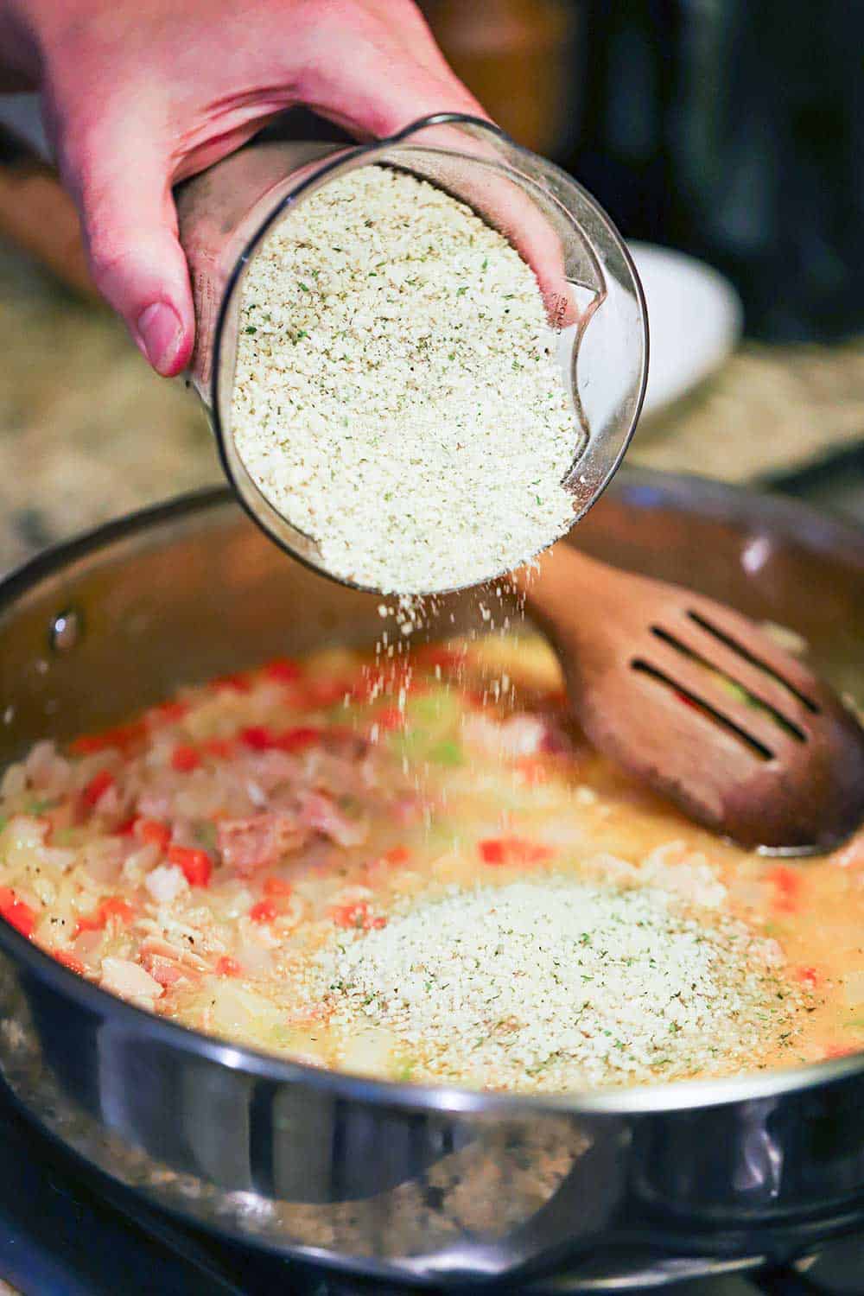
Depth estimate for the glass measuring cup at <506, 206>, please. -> About 0.474 meters
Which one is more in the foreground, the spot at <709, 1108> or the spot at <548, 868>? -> The spot at <709, 1108>
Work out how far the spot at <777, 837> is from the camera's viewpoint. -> About 0.560 meters
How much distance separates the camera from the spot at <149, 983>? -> About 0.490 meters
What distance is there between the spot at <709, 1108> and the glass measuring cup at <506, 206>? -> About 0.202 meters
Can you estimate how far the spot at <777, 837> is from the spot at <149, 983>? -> About 0.169 meters
